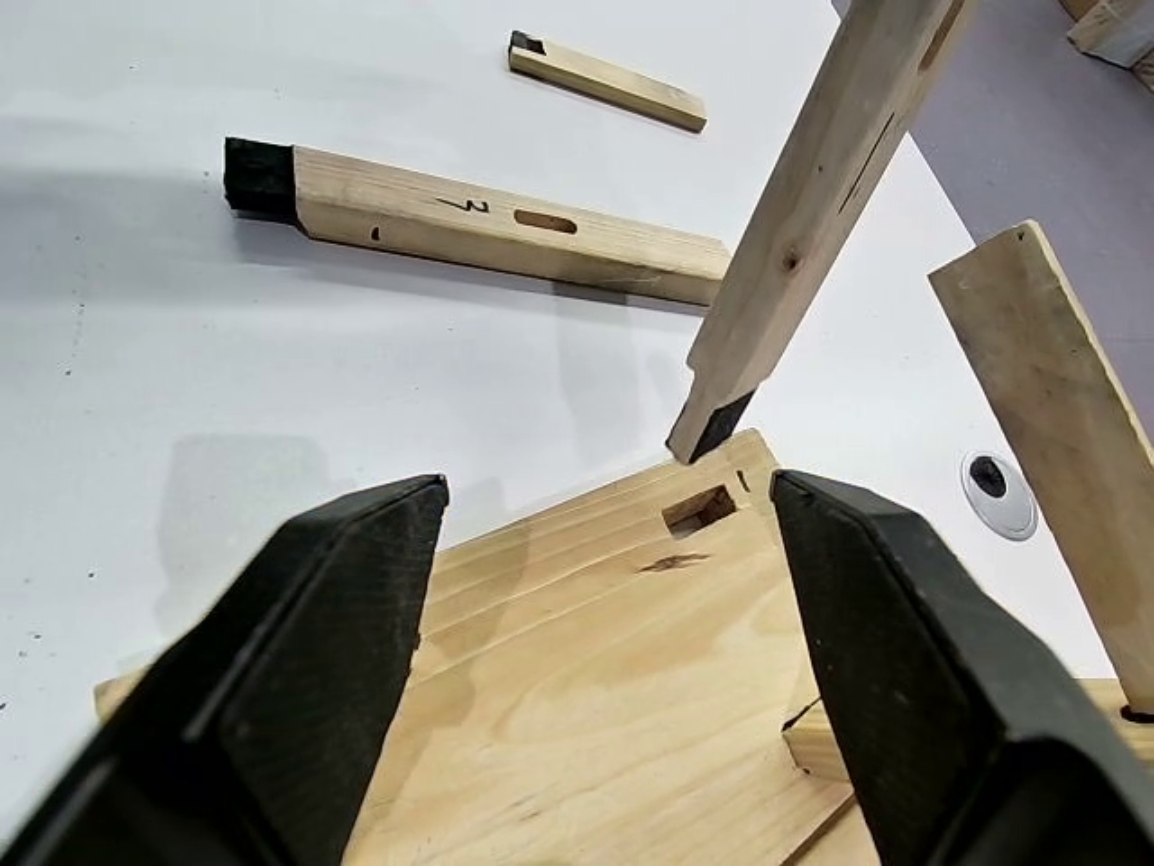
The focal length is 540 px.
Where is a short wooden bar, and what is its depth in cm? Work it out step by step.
Location: (603, 82)
Edges: (510, 49), (706, 116)
Size in the image = √((706 - 510)² + (116 - 49)²) = 207 px
True size ≈ 13.7 cm
Depth = focal length × true size / size in the image = 540 × 13.7 / 207 = 35.7 cm
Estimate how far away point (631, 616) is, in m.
0.19
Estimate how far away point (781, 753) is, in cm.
19.0
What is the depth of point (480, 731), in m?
0.16
